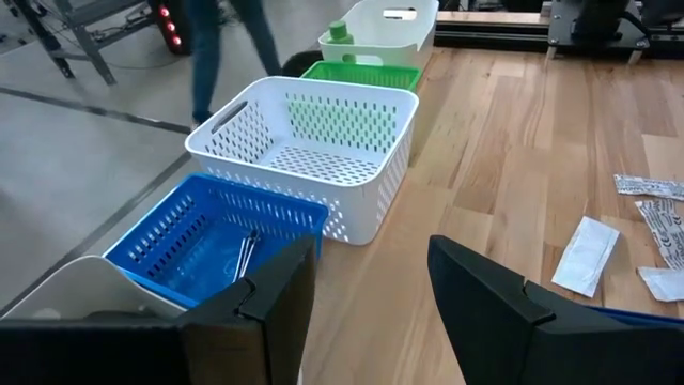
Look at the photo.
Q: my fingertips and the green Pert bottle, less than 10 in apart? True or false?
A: false
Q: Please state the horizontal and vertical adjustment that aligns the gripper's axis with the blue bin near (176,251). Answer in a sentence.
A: The alignment correction needed for the blue bin near (176,251) in the tool frame is 6.6 in to the left and 4.1 in down.
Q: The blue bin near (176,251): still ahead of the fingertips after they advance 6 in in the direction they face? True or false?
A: true
